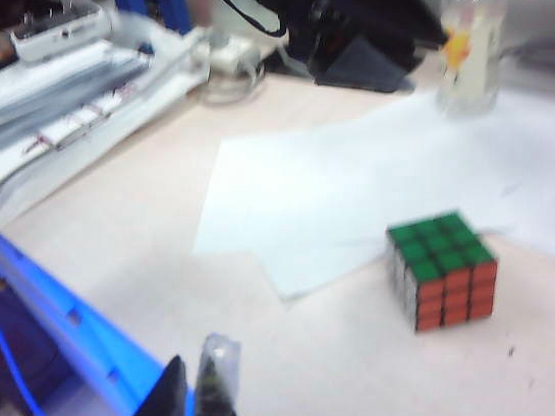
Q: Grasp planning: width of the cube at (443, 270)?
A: ~8 centimetres
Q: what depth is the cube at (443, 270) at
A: ~32 centimetres
